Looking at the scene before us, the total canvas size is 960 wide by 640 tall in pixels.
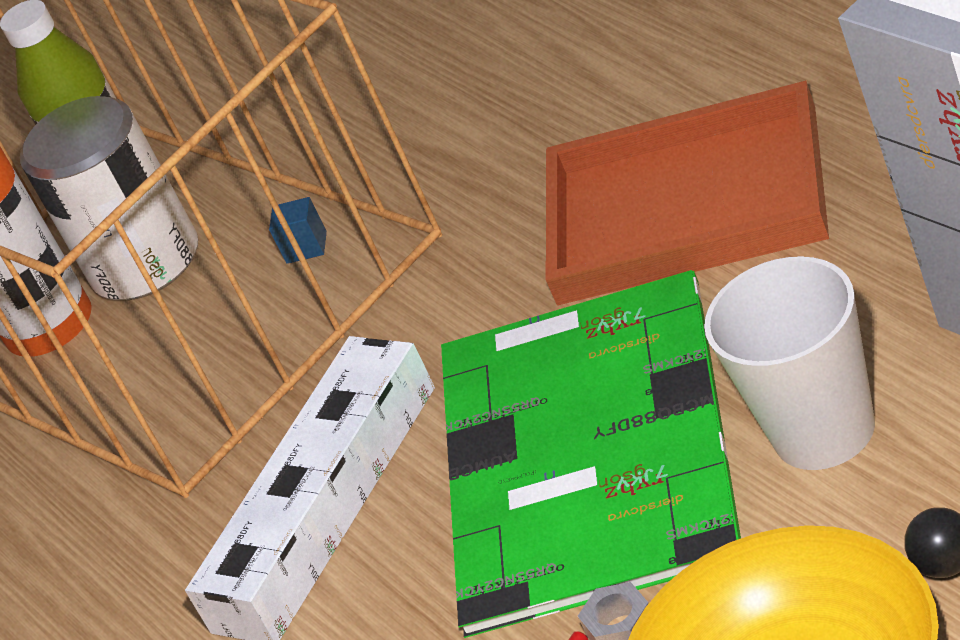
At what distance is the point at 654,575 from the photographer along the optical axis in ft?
4.850

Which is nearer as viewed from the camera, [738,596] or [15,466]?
[738,596]

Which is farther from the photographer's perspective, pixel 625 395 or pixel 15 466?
pixel 15 466

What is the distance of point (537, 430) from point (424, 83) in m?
0.363

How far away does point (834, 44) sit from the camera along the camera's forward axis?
1.752 meters

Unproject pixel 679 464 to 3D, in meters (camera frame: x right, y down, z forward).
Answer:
(0.104, 0.075, 1.523)

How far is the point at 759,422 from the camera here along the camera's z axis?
4.899 feet

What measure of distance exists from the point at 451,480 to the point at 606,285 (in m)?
0.159

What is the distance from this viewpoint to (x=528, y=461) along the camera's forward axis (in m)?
1.564

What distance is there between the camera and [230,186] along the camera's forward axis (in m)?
1.856

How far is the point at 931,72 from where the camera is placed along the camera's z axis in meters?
1.385

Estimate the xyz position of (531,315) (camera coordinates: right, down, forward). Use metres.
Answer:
(0.029, -0.003, 1.665)

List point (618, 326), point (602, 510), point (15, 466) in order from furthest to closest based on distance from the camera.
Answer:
1. point (15, 466)
2. point (618, 326)
3. point (602, 510)

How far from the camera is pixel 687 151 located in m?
1.720

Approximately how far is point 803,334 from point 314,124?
0.317 metres

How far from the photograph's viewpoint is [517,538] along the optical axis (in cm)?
152.4

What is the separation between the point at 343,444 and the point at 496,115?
0.316 metres
